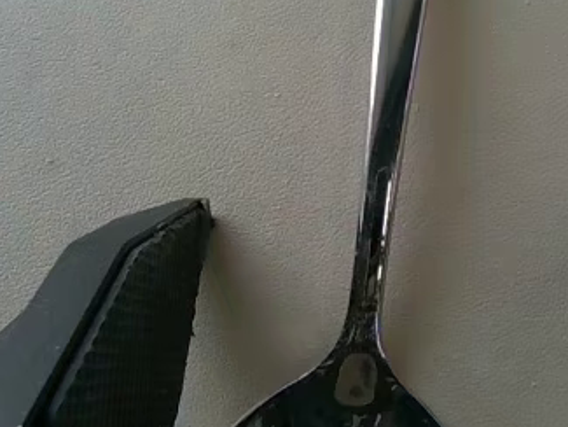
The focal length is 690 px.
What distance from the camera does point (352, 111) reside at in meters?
0.101

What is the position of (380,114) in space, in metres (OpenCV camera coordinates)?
(0.014, -0.015, 0.100)

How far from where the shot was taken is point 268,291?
101mm

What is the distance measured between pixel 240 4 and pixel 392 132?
31 mm

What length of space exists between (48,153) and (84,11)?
23mm

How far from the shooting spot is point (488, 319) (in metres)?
0.098

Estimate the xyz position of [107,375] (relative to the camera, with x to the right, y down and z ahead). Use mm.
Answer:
(-17, 16, 71)

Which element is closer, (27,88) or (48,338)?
(48,338)

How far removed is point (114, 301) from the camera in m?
0.073

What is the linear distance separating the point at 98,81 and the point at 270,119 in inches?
1.06

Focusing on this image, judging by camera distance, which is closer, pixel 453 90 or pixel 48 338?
pixel 48 338

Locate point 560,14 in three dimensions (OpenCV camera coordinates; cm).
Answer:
(4.3, -3.1, 10.0)

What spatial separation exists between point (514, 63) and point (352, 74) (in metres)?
0.025

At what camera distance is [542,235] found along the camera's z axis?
9.8 cm

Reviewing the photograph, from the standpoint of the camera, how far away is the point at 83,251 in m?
0.083

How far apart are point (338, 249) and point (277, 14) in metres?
0.037

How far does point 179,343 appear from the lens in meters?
0.093

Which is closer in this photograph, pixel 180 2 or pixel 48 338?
pixel 48 338

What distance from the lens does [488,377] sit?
3.83 inches

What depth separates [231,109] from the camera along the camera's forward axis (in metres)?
0.104
